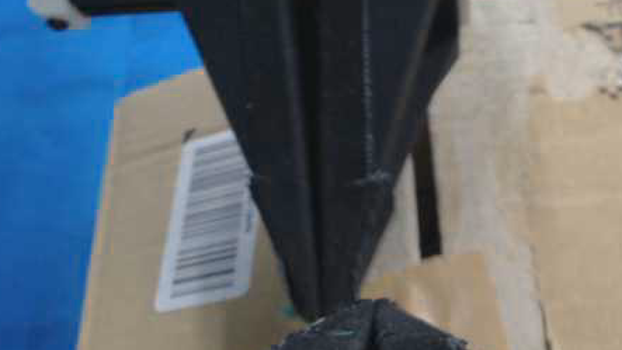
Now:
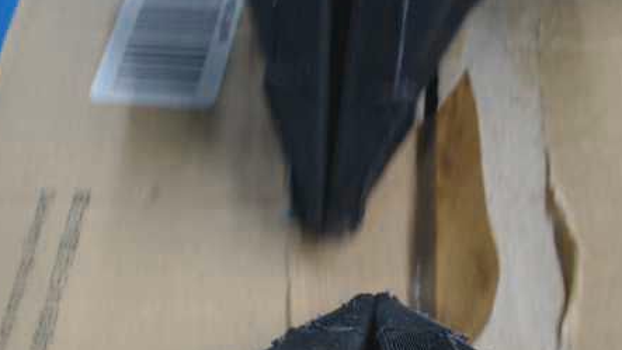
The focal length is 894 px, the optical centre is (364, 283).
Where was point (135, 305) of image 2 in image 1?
out of view
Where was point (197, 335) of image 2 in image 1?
out of view
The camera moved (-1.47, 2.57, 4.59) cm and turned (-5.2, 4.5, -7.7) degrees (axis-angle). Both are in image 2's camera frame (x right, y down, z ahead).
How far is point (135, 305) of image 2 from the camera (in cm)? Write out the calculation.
In image 1: out of view, so can't triangulate
Depth by eye ≈ 15.5 cm
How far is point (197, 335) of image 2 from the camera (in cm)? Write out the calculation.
In image 1: out of view, so can't triangulate
Depth by eye ≈ 15.1 cm
